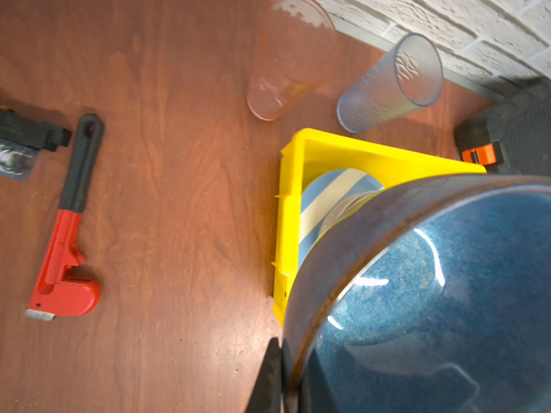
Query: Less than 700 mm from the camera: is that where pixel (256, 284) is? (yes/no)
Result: yes
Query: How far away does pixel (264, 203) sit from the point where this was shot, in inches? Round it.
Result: 15 in
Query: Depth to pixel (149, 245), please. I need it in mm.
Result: 322 mm
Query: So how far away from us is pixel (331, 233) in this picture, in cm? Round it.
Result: 8 cm
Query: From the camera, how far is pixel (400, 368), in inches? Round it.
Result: 5 in
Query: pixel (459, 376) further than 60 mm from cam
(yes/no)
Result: yes
